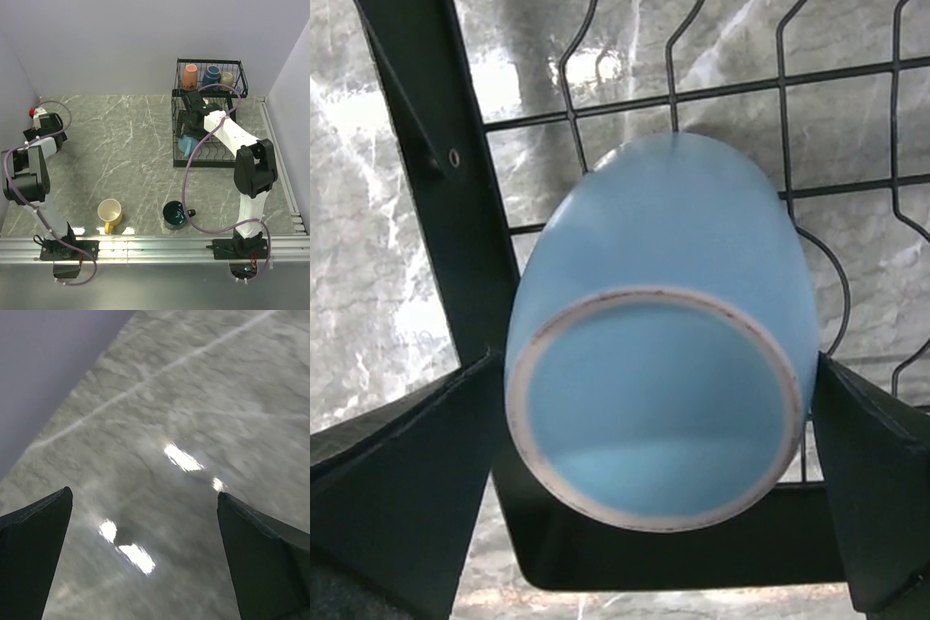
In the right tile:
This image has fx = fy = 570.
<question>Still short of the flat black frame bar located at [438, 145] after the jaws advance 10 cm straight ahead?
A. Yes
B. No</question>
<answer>B</answer>
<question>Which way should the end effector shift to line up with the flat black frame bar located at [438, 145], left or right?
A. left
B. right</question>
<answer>A</answer>
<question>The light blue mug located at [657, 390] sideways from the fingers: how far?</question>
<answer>right by 0.2 cm</answer>
